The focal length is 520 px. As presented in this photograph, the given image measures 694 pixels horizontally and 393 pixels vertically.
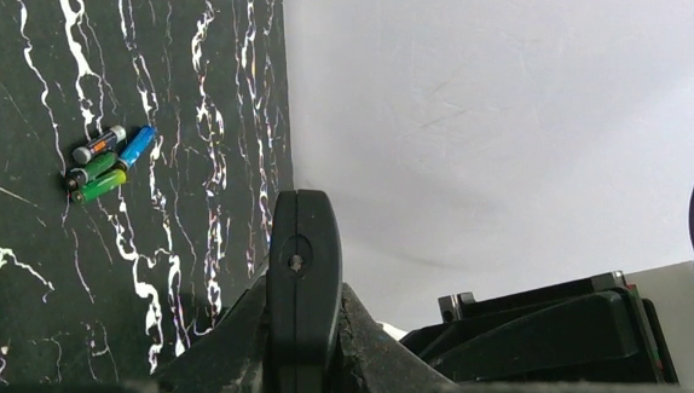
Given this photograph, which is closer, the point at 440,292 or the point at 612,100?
the point at 612,100

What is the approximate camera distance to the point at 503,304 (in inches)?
9.48

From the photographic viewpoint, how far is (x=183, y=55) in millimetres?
423

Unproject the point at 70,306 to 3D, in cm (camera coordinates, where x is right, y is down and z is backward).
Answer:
(-16.8, 6.7, -30.4)

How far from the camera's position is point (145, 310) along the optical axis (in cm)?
38.6

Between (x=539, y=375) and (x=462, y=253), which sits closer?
(x=539, y=375)

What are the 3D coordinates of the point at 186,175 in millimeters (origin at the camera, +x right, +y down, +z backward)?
(-137, -17, -439)

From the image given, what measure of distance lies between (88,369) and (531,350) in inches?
10.80

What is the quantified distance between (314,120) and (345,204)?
139 mm

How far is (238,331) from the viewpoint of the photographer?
0.322ft

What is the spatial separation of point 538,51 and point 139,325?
56.9cm

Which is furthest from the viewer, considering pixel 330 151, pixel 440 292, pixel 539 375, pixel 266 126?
pixel 440 292

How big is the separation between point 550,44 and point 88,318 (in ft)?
1.995

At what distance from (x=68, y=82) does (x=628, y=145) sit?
0.659m

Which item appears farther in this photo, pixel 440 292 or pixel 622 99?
pixel 440 292

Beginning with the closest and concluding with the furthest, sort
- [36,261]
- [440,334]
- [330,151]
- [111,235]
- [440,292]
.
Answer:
1. [440,334]
2. [36,261]
3. [111,235]
4. [330,151]
5. [440,292]

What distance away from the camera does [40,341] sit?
0.921 ft

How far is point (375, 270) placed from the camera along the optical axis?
851 millimetres

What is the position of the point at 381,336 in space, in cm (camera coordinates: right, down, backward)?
(0.6, 2.6, -9.7)

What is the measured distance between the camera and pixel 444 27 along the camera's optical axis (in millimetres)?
693

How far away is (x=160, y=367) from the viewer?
411 mm

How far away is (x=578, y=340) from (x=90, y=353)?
289mm

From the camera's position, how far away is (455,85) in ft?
2.350
